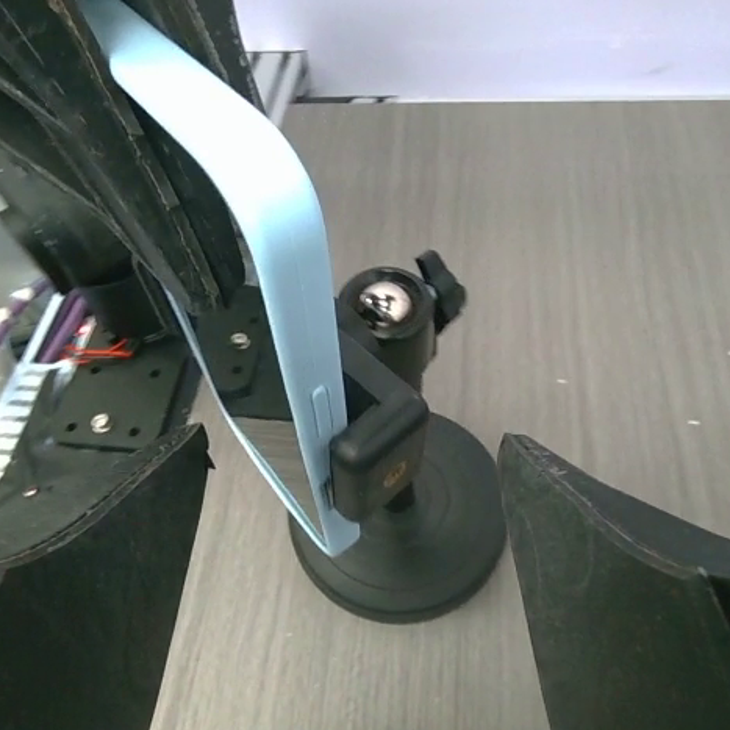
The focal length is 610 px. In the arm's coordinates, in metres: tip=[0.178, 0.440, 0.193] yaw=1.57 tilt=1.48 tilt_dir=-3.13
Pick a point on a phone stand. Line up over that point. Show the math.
Phone stand: pixel (430, 546)
Spot straight below the gripper: (350, 448)
Gap right in the picture ≈ 0.026 m
Gap up in the picture ≈ 0.030 m, ignoring height (the point only appears below the landing spot because of the viewpoint)
Picture right, in the arm's axes = (cos(yaw), sin(yaw)) = (cos(1.57), sin(1.57)) = (0.001, 1.000)
Picture up, in the arm's axes = (-sin(yaw), cos(yaw)) = (-1.000, 0.001)
Move = gap right × picture right + gap up × picture up = 0.026 × (0.001, 1.000) + 0.030 × (-1.000, 0.001) = (-0.030, 0.026) m
Goal = tip + move = (0.178, 0.440) + (-0.030, 0.026) = (0.148, 0.466) m
Distance to move = √((-0.030)² + 0.026²) = 0.040 m
Already lined up (within 0.02 m)? 0.040 ≥ 0.02, so no
